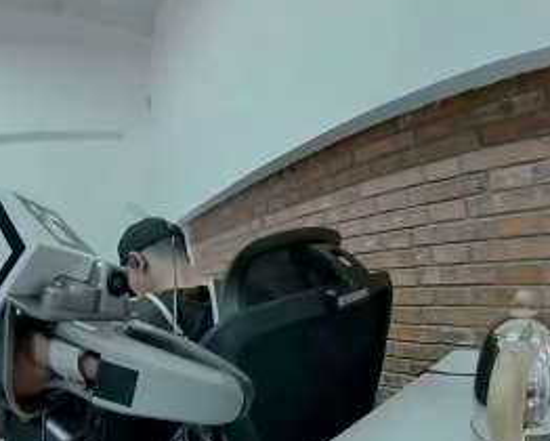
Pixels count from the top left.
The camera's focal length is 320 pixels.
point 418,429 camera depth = 41.4 cm.
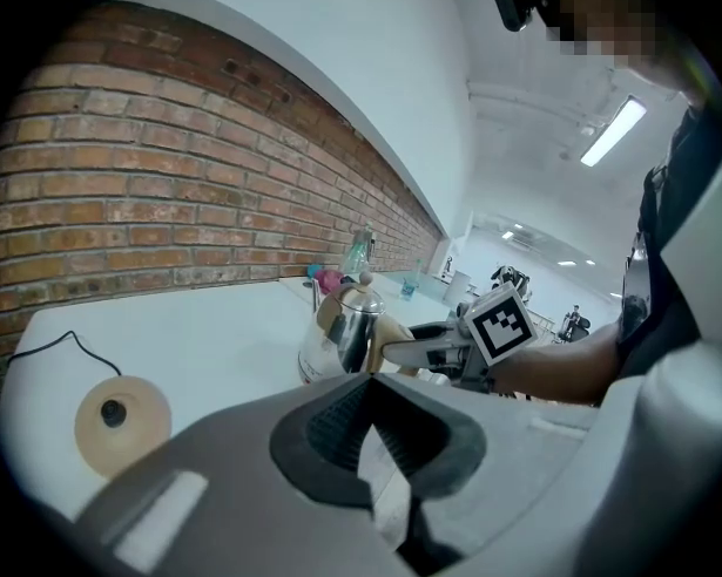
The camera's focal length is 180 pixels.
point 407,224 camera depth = 149.8 cm.
